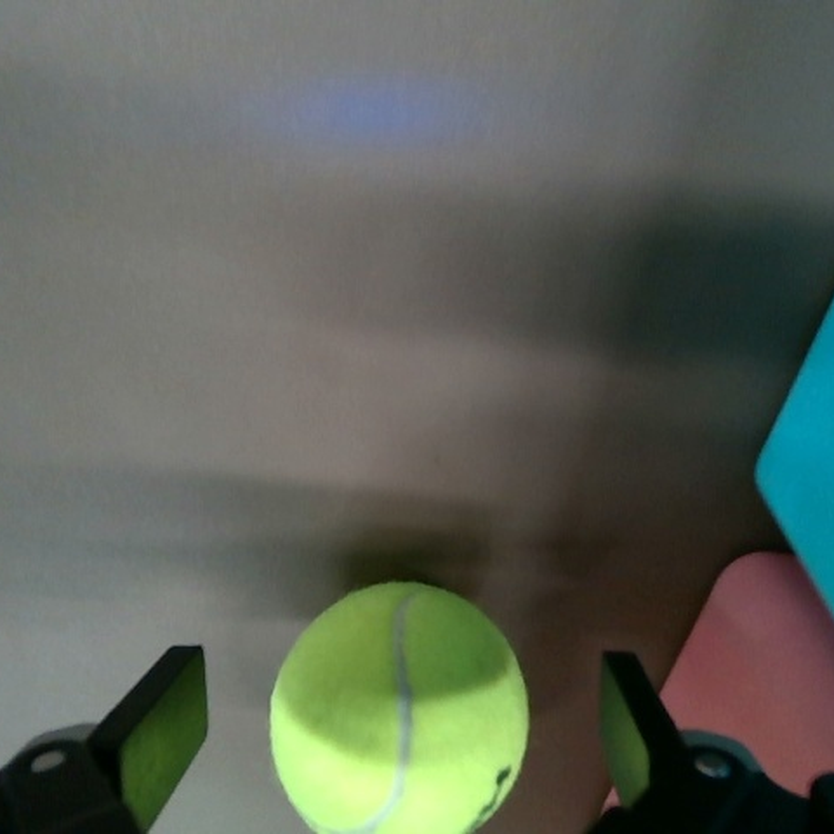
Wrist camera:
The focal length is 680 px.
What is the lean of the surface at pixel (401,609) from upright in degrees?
2
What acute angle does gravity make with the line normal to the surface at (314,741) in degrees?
51
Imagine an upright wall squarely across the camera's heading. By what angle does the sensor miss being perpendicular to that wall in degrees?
28
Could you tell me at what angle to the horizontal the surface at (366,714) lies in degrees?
55
